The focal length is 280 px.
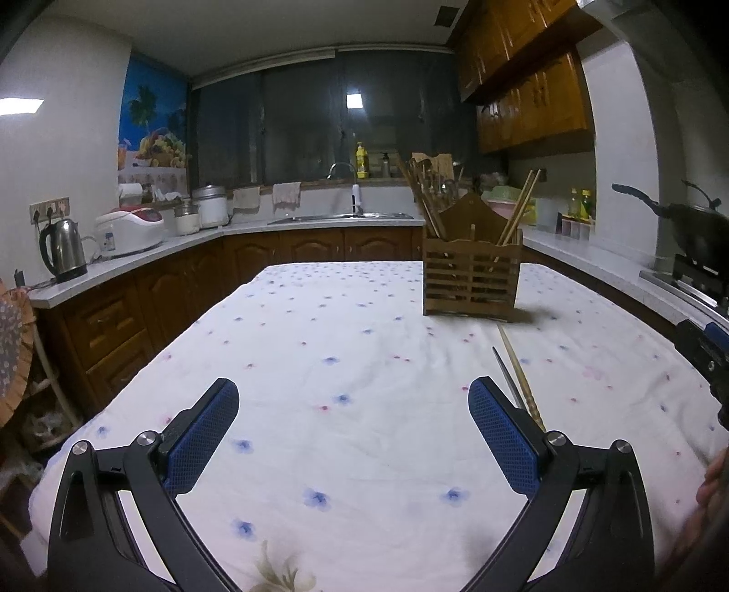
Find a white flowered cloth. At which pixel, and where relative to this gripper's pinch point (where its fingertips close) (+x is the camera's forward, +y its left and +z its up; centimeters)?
(346, 345), offset (20.4, 0.6, -2.1)

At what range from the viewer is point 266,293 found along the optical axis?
0.528 m

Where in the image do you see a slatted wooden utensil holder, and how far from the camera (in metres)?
(471, 278), 0.371 metres

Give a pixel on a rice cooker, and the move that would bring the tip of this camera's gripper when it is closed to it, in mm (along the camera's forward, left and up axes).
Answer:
(132, 227), offset (745, 901, 332)

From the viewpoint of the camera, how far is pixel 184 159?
186.7 centimetres

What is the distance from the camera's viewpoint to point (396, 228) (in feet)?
4.584

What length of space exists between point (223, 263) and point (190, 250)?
0.331m

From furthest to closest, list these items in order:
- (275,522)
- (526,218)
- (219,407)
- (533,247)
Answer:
(526,218) > (533,247) > (275,522) > (219,407)

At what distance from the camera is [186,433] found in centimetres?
6.7

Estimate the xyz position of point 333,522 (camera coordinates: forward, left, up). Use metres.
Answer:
(0.129, 0.011, -0.133)

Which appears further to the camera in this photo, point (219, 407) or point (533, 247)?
point (533, 247)

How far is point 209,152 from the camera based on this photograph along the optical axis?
6.442 ft

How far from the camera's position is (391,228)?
1.399 meters

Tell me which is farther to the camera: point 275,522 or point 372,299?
point 372,299

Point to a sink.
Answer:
(342, 216)

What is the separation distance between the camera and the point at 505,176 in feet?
5.849

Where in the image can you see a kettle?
[63,251]

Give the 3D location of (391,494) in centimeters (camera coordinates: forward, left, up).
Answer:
(14.7, -2.6, -12.5)

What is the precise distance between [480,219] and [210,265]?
1380 millimetres

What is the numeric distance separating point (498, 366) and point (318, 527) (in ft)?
0.787

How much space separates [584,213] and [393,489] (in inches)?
56.13

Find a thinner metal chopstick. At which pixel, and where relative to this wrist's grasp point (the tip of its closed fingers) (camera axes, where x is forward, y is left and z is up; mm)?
[505,373], offset (127, -164, -43)

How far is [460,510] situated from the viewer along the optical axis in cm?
12.7
